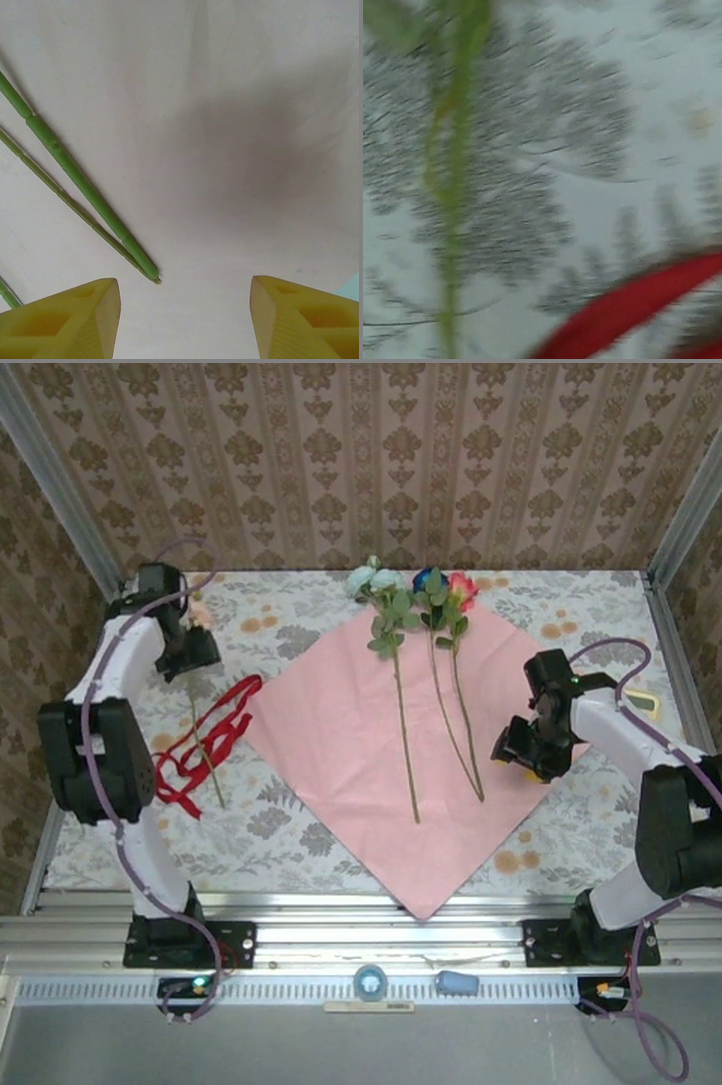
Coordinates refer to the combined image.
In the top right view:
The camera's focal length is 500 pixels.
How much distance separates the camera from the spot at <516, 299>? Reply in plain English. 7.7 inches, roughly.
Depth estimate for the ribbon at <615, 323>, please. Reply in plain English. 7.7 inches or so.
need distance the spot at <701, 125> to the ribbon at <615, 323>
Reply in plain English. 3.4 inches
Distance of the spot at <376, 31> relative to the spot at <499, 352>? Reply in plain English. I get 5.2 inches.
